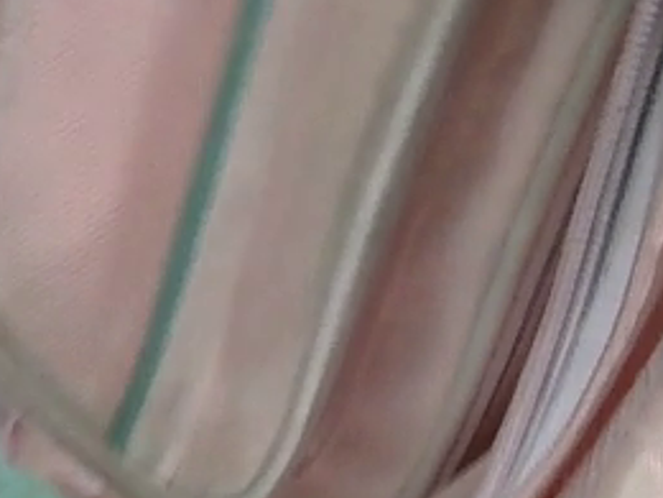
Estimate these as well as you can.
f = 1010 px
[request] Verify: pixel <65, 60> has smaller depth from the camera than pixel <595, 394>. Return a boolean.
[reply] false
[request] Estimate how far pixel <54, 310> lies from pixel <427, 381> in the physical scene. Tell me briefly.
[reply] Around 12.5 cm.
[request] what is distance of pixel <427, 381> to the camera
Tell me briefly.
[reply] Somewhere near 19.3 cm.
[request] How far from the camera would you say pixel <406, 440> is? Tell me briefly.
[reply] 20.0 cm.
[request] farther from camera: pixel <309, 136> or pixel <54, 310>? Tell me briefly.
[reply] Pixel <54, 310>.
[request] How far does pixel <202, 116> lie from the point of view of this shot? Tell me briefly.
[reply] Estimated at 22.9 cm.
